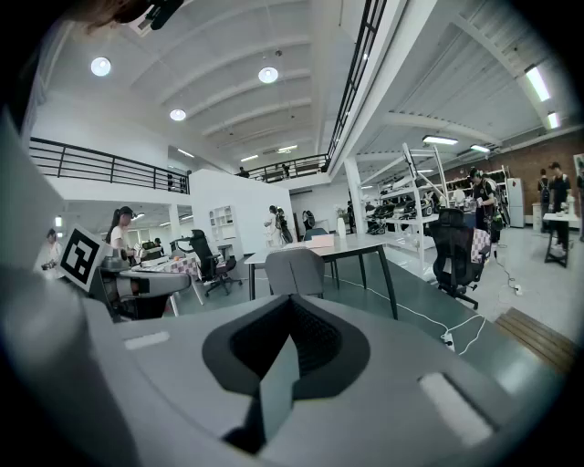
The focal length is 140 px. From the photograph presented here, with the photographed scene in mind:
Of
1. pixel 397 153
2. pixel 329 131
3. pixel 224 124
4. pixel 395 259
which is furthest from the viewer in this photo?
pixel 329 131

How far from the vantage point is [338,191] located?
623.0 cm

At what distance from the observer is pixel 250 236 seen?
466.3 centimetres

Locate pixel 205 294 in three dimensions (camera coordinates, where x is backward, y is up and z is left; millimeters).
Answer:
(-1995, -1118, 1483)

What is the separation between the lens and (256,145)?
25.345 ft

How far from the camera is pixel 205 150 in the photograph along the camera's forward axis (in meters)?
6.109

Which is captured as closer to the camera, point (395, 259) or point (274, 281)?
point (274, 281)

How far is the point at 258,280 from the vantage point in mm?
2543

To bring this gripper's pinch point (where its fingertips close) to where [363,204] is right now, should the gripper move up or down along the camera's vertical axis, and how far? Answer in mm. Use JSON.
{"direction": "up", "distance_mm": 654}

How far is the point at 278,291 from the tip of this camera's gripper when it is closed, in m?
1.009

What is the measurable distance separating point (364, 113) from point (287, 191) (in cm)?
309.8

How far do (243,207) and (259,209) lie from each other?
60.1 cm

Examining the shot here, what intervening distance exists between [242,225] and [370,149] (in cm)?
467.4

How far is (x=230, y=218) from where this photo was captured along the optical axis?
14.775 ft

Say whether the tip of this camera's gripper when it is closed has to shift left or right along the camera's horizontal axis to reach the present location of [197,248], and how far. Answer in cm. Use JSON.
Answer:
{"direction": "left", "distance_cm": 156.1}

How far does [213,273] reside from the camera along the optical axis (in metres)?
1.975

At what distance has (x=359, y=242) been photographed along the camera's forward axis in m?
1.092

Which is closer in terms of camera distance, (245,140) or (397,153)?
(397,153)

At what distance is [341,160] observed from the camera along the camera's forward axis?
3.632 metres

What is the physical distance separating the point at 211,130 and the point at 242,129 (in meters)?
1.599

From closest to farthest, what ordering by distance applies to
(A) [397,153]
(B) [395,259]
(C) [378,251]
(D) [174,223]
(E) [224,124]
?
(C) [378,251]
(B) [395,259]
(A) [397,153]
(D) [174,223]
(E) [224,124]

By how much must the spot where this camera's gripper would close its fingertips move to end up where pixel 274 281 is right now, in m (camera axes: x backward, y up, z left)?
(-0.872, -0.338, 0.132)

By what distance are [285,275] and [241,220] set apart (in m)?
4.124

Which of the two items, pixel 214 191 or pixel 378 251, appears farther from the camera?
pixel 214 191

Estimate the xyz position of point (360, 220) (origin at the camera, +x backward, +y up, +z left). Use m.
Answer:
(-3.277, 0.209, -1.711)

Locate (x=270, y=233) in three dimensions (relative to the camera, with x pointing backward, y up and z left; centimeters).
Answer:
(-427.4, -14.0, 70.1)

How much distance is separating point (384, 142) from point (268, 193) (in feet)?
12.324
